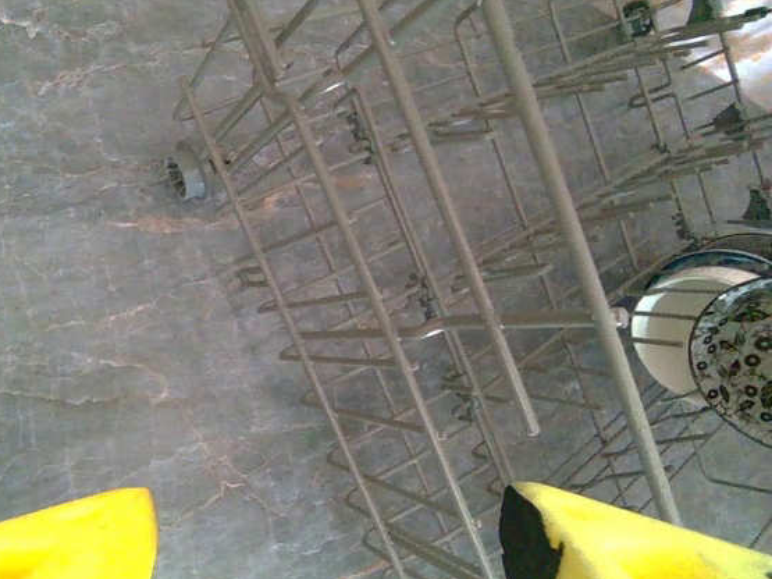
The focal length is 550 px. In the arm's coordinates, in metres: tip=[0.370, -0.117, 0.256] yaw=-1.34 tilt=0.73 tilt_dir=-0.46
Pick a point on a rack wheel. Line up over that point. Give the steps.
Rack wheel: at (185, 170)
Spot straight below the gripper: (116, 409)
Offset right in the image ~ 0.028 m
Offset up in the image ~ 0.131 m
Image right, in the arm's axes = (cos(yaw), sin(yaw)) = (cos(-1.34), sin(-1.34)) = (0.229, -0.973)
Image up, in the arm's axes = (-sin(yaw), cos(yaw)) = (0.973, 0.229)
Move = offset right * image right + offset up * image up = 0.028 * (0.229, -0.973) + 0.131 * (0.973, 0.229) = (0.134, 0.003) m
Target = tip + move = (0.370, -0.117) + (0.134, 0.003) = (0.504, -0.114) m
Length of the move = sqrt(0.134**2 + 0.003**2) = 0.134 m
Lined up before the move (within 0.02 m)? 0.134 >= 0.02, so no
